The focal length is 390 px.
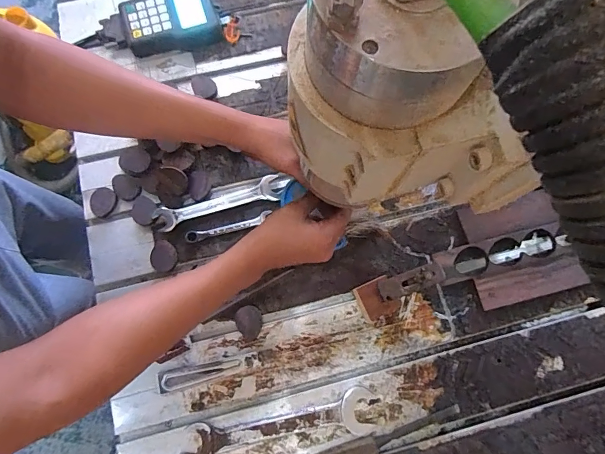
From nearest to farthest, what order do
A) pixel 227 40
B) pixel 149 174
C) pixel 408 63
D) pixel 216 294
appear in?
1. pixel 408 63
2. pixel 216 294
3. pixel 149 174
4. pixel 227 40

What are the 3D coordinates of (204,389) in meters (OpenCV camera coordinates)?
(-0.132, 0.218, 0.522)

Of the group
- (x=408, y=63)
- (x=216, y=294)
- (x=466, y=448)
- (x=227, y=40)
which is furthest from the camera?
(x=227, y=40)

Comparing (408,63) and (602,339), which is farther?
(602,339)

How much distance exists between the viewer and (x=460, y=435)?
1.695 ft

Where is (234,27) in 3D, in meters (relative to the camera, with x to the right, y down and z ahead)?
(-0.111, -0.325, 0.633)

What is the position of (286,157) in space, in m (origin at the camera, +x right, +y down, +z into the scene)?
(-0.017, -0.076, 0.425)

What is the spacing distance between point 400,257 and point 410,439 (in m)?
0.24

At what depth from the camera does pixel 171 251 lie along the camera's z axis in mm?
561

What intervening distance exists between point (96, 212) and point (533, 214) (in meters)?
0.65

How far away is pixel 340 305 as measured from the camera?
0.55 meters

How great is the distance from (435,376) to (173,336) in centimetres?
35.7

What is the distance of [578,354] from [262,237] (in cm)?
47.5

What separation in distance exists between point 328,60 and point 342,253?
394 mm

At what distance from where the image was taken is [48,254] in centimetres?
81.3

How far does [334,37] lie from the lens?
0.17 meters

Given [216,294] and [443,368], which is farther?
[443,368]

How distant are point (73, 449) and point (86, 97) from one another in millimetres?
1234

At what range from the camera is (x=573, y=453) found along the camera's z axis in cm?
51.5

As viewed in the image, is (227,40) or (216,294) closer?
(216,294)

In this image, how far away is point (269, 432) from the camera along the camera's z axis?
1.672 feet

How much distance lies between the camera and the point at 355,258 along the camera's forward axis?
56.5 centimetres

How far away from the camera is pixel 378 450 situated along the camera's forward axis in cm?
49.8
